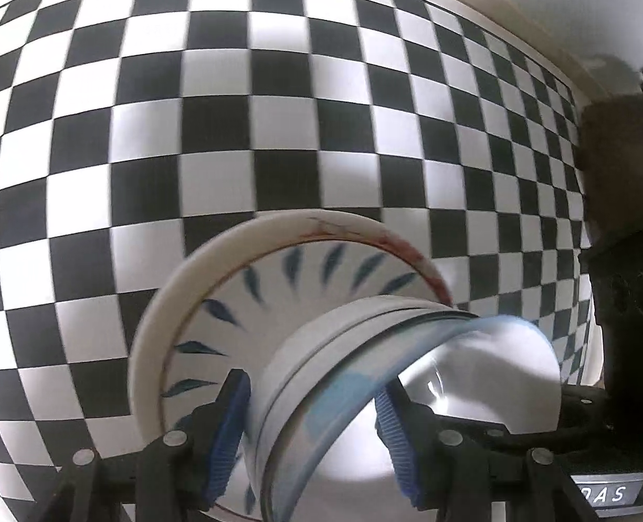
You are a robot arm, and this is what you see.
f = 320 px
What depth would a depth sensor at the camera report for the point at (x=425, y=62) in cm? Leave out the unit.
23.3
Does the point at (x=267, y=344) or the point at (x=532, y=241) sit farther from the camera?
point at (x=532, y=241)
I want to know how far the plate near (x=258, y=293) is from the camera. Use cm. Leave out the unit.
15.7
